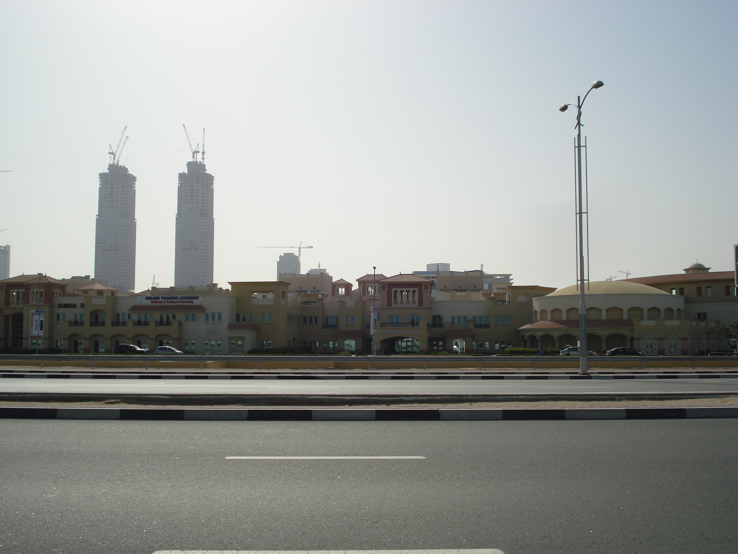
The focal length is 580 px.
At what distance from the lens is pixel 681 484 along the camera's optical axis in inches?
235

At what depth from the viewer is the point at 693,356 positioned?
35.6 m

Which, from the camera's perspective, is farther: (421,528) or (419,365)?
(419,365)

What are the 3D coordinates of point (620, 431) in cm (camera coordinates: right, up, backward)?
(391, -239, -896)

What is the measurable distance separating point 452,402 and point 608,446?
14.9 ft

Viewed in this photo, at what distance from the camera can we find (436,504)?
536 centimetres

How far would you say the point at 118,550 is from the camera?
14.3ft

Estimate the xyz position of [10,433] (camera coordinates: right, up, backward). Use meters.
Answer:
(-5.29, -2.31, -8.51)

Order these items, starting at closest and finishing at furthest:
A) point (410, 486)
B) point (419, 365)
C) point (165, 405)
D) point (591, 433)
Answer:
point (410, 486) → point (591, 433) → point (165, 405) → point (419, 365)

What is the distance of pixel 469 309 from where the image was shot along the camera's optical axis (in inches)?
2655

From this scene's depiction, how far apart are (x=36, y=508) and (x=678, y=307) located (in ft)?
214

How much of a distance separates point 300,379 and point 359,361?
8.54m

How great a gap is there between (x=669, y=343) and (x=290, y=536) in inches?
2358

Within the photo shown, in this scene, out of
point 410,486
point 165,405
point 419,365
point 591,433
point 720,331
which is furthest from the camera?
point 720,331

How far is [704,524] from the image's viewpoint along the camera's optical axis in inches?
193

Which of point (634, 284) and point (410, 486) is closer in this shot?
point (410, 486)

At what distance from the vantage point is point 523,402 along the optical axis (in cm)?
1184

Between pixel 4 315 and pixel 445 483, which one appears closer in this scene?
pixel 445 483

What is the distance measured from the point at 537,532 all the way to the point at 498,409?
5785mm

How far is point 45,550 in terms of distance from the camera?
4.35m

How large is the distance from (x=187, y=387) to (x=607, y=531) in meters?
15.3

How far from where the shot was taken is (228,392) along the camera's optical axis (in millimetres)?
15750

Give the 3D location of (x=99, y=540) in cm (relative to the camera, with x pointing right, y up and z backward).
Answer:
(-212, -207, -454)
